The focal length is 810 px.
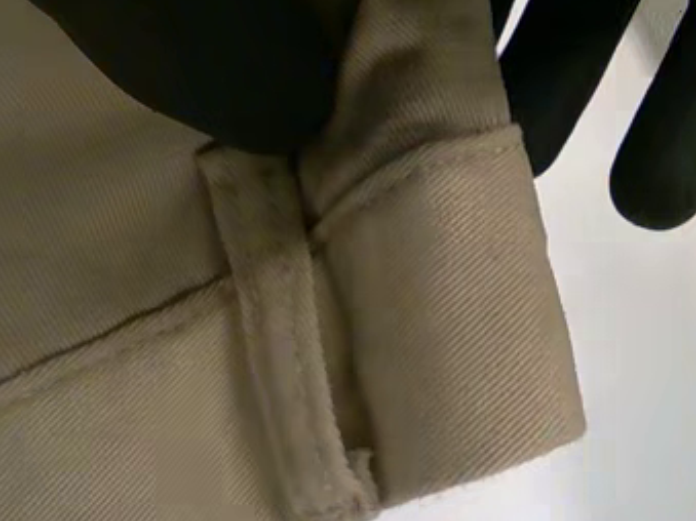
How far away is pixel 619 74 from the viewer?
1.842ft

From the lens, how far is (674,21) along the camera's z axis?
2.096 ft

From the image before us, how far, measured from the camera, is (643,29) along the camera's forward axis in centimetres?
64.8

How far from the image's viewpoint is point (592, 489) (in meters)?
0.342

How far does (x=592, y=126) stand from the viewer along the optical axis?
0.487m

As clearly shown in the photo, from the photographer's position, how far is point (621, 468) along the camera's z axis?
0.364 metres

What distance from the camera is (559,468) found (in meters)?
0.330

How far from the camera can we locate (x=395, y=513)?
0.261m

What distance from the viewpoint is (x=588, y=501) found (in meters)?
0.336
